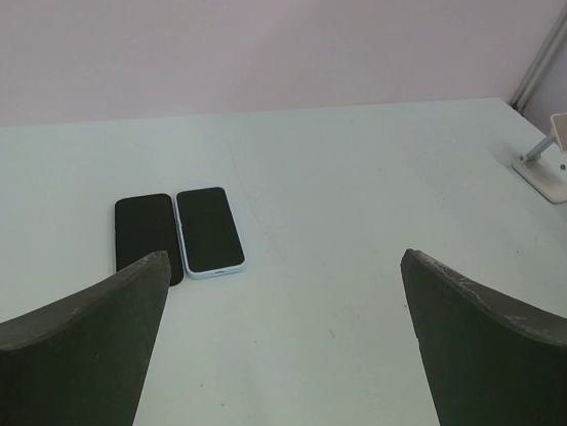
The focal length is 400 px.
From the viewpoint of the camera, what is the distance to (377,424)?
0.400 m

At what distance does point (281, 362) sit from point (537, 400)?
0.390m

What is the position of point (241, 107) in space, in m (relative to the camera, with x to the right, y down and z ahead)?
(-0.078, -0.197, 0.743)

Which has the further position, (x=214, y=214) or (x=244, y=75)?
(x=244, y=75)

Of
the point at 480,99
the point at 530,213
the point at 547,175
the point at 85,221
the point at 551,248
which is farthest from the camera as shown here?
the point at 480,99

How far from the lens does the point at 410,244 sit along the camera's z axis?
1.878 ft

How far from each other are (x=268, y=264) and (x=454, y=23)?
59.7 centimetres

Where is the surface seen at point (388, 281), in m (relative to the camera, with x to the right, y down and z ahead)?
(0.137, 0.090, 0.523)

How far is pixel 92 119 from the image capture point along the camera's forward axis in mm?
675

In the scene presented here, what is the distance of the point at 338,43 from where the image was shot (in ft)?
2.320

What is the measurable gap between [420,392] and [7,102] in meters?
0.702

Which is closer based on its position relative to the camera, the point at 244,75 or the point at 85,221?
the point at 85,221

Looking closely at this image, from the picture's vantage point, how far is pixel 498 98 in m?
0.926

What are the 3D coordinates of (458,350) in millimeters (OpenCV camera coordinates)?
(44, 34, 99)

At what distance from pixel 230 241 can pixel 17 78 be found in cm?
41.1

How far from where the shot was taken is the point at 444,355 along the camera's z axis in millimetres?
108

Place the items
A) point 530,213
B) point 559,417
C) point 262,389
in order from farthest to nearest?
point 530,213 → point 262,389 → point 559,417

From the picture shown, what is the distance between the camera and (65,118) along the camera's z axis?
659mm

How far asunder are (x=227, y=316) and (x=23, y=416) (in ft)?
1.315

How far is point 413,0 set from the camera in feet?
2.259

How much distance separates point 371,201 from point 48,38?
0.531m

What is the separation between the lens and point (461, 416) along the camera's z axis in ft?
0.323

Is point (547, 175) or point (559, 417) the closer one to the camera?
point (559, 417)
